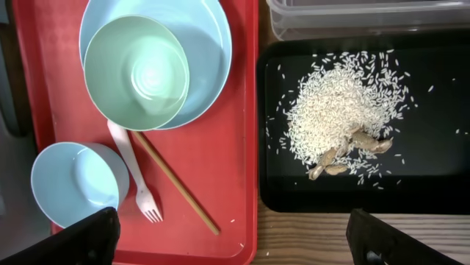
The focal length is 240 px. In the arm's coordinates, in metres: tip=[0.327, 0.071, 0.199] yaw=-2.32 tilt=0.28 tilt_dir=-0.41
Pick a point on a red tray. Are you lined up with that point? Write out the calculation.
Red tray: pixel (246, 147)
Going straight down, the gripper lands at: (249, 133)
Offset right in the picture ≈ -0.003 m
Offset up in the picture ≈ -0.019 m
Picture right, in the arm's axes = (cos(yaw), sin(yaw)) = (cos(-2.32), sin(-2.32)) = (-0.681, -0.732)
Picture up, in the arm's axes = (-sin(yaw), cos(yaw)) = (0.732, -0.681)
Move = offset right * picture right + offset up * picture up = -0.003 * (-0.681, -0.732) + (-0.019) * (0.732, -0.681) = (-0.012, 0.015) m
Goal = tip + move = (0.327, 0.071) + (-0.012, 0.015) = (0.315, 0.086) m
Length of the move = sqrt((-0.012)^2 + 0.015^2) = 0.019 m
Lined up (within 0.02 m)? 0.019 < 0.02, so yes
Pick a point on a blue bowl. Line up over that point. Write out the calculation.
Blue bowl: pixel (73, 183)
Going straight down, the gripper lands at: (249, 133)
Offset right in the picture ≈ -0.249 m
Offset up in the picture ≈ -0.080 m
Picture right, in the arm's axes = (cos(yaw), sin(yaw)) = (cos(-2.32), sin(-2.32)) = (-0.681, -0.732)
Picture up, in the arm's axes = (-sin(yaw), cos(yaw)) = (0.732, -0.681)
Move = offset right * picture right + offset up * picture up = -0.249 * (-0.681, -0.732) + (-0.080) * (0.732, -0.681) = (0.111, 0.237) m
Goal = tip + move = (0.327, 0.071) + (0.111, 0.237) = (0.438, 0.308) m
Length of the move = sqrt(0.111^2 + 0.237^2) = 0.262 m
Lined up to begin with (within 0.02 m)? 0.262 >= 0.02, so no
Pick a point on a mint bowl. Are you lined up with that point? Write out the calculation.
Mint bowl: pixel (135, 73)
Going straight down, the gripper lands at: (249, 133)
Offset right in the picture ≈ -0.144 m
Offset up in the picture ≈ 0.072 m
Picture right, in the arm's axes = (cos(yaw), sin(yaw)) = (cos(-2.32), sin(-2.32)) = (-0.681, -0.732)
Picture up, in the arm's axes = (-sin(yaw), cos(yaw)) = (0.732, -0.681)
Move = offset right * picture right + offset up * picture up = -0.144 * (-0.681, -0.732) + 0.072 * (0.732, -0.681) = (0.151, 0.056) m
Goal = tip + move = (0.327, 0.071) + (0.151, 0.056) = (0.478, 0.127) m
Length of the move = sqrt(0.151^2 + 0.056^2) = 0.161 m
Lined up (within 0.02 m)? 0.161 >= 0.02, so no
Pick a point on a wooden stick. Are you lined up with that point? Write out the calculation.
Wooden stick: pixel (178, 186)
Going straight down, the gripper lands at: (249, 133)
Offset right in the picture ≈ -0.094 m
Offset up in the picture ≈ -0.077 m
Picture right, in the arm's axes = (cos(yaw), sin(yaw)) = (cos(-2.32), sin(-2.32)) = (-0.681, -0.732)
Picture up, in the arm's axes = (-sin(yaw), cos(yaw)) = (0.732, -0.681)
Move = offset right * picture right + offset up * picture up = -0.094 * (-0.681, -0.732) + (-0.077) * (0.732, -0.681) = (0.008, 0.121) m
Goal = tip + move = (0.327, 0.071) + (0.008, 0.121) = (0.335, 0.192) m
Length of the move = sqrt(0.008^2 + 0.121^2) = 0.121 m
Lined up (within 0.02 m)? 0.121 >= 0.02, so no
